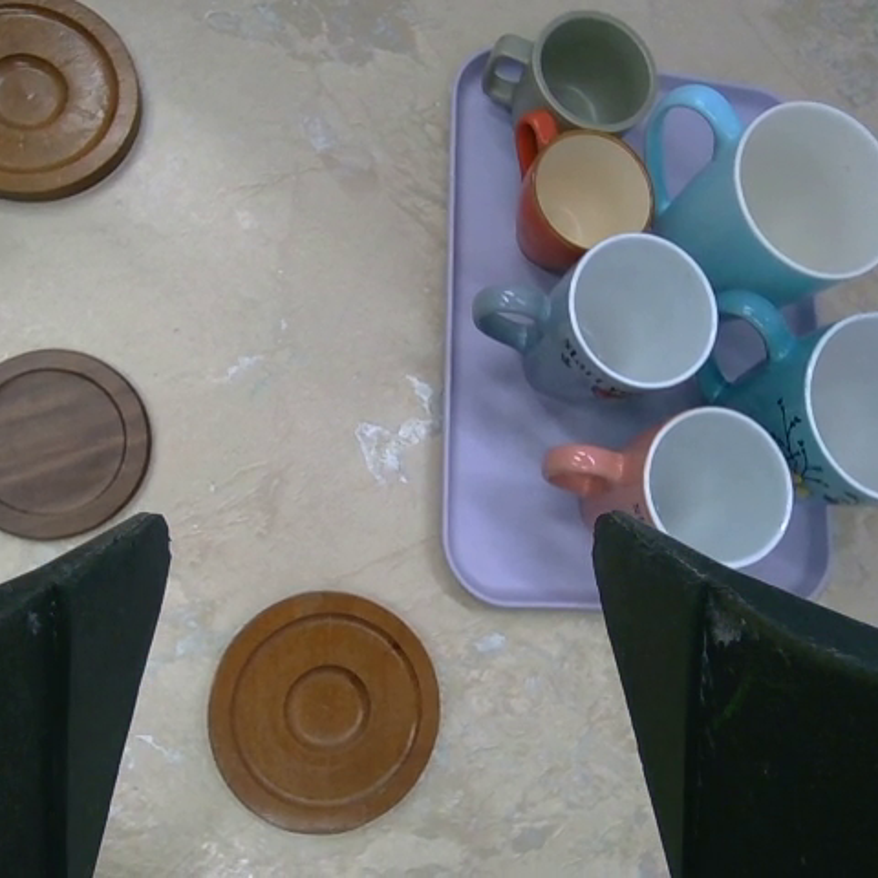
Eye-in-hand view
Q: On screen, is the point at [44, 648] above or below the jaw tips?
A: Below.
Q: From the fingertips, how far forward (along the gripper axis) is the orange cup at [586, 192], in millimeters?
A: 234
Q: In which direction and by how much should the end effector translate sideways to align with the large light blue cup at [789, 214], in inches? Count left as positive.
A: -8.0
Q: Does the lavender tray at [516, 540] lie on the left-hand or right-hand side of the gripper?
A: right
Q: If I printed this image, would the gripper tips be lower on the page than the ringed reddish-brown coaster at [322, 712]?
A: No.
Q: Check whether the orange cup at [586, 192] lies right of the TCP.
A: Yes.
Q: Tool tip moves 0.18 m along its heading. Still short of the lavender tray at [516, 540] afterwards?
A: No.
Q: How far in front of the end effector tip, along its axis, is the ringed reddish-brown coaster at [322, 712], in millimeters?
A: 34
